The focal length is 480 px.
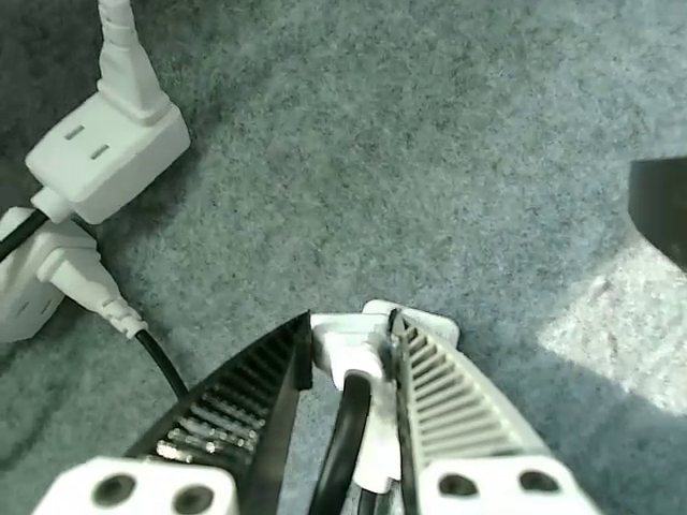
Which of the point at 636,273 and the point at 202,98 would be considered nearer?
the point at 636,273

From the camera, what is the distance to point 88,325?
187 mm

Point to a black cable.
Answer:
(160, 361)

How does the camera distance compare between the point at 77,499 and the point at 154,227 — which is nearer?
the point at 77,499

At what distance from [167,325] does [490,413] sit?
0.129 metres

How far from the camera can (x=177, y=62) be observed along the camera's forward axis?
7.61 inches

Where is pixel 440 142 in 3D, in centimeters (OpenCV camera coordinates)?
(3.4, -4.0, 16.8)

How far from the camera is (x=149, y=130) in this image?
16.7cm

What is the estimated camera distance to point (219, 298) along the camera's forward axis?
17.8 centimetres

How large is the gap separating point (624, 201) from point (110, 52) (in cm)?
16.7

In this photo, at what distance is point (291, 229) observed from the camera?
17.5cm

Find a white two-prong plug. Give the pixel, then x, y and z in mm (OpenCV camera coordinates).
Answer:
(346,359), at (1, 26, 123)

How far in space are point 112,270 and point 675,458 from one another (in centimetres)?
20.0

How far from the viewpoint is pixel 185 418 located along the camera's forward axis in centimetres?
9.0

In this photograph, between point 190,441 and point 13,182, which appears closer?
point 190,441

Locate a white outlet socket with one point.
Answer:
[108, 157]

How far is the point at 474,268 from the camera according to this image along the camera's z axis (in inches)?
6.30

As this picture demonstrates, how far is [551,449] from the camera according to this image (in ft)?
0.490

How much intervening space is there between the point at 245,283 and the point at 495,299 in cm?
8.7

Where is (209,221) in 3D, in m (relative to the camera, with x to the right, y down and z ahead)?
(-0.050, -0.014, 0.182)
